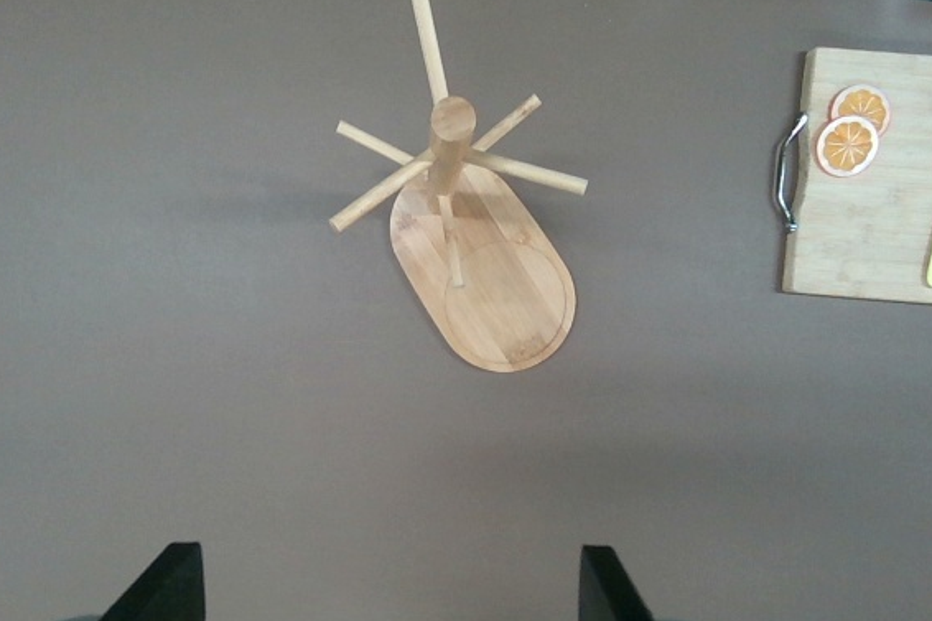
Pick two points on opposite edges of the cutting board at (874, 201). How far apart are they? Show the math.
Physical span ≈ 23.6 cm
Edges: (867, 297), (886, 54)
Span in the image = √((886 − 867)² + (297 − 54)²) = 244 px
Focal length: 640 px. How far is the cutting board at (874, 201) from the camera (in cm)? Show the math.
Depth = focal length × physical span ÷ span in the image = 640 × 23.6 ÷ 244 = 61.9 cm
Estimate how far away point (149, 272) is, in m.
0.626
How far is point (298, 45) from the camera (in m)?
0.618
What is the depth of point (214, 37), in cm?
61.6
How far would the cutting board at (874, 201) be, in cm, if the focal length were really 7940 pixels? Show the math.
Depth = focal length × physical span ÷ span in the image = 7940 × 23.6 ÷ 244 = 768.0 cm
